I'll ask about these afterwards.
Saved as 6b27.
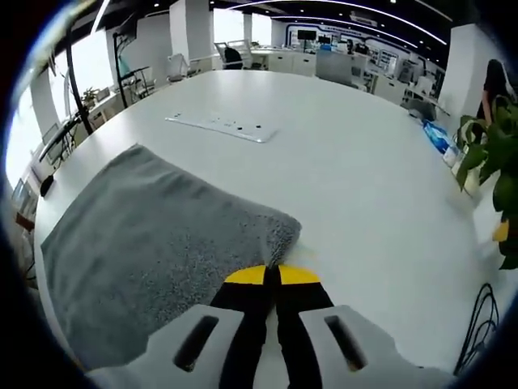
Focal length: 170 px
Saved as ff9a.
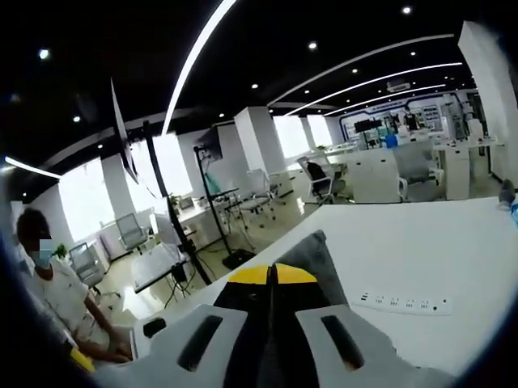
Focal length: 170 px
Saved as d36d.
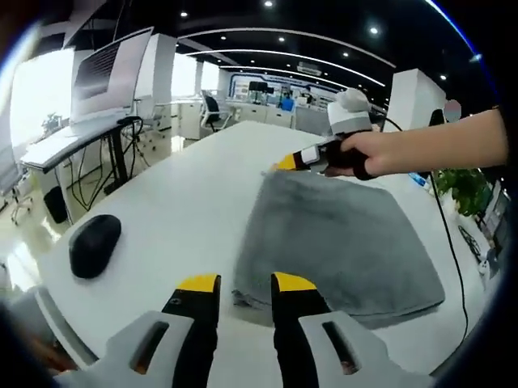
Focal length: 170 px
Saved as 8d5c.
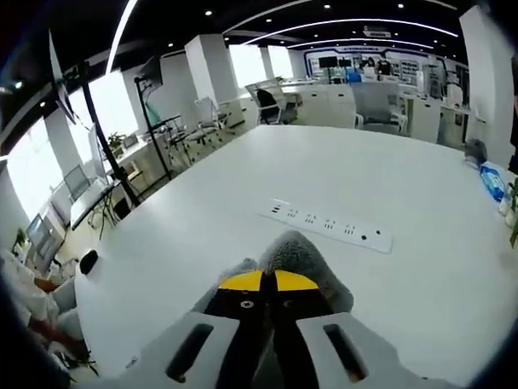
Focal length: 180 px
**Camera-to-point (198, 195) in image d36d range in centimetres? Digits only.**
28

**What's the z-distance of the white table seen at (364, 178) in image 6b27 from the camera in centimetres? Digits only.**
21

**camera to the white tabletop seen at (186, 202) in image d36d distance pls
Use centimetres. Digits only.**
26

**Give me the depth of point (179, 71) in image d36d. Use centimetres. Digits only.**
371

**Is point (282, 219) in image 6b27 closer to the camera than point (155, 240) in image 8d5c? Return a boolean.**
True

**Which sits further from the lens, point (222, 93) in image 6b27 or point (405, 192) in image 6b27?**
point (222, 93) in image 6b27

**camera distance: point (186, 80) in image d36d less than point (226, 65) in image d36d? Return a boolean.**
True

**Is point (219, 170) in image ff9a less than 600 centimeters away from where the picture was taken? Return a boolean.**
True

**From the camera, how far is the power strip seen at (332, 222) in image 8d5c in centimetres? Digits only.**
33

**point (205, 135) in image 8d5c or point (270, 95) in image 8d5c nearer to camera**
point (270, 95) in image 8d5c

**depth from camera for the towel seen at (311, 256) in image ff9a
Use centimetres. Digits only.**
15

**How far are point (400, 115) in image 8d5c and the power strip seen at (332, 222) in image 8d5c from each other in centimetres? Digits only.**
201

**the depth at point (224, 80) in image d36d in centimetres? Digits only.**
526

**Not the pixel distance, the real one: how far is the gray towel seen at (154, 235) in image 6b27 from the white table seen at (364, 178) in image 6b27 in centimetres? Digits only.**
26

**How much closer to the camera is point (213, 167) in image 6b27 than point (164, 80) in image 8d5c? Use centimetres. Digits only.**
329

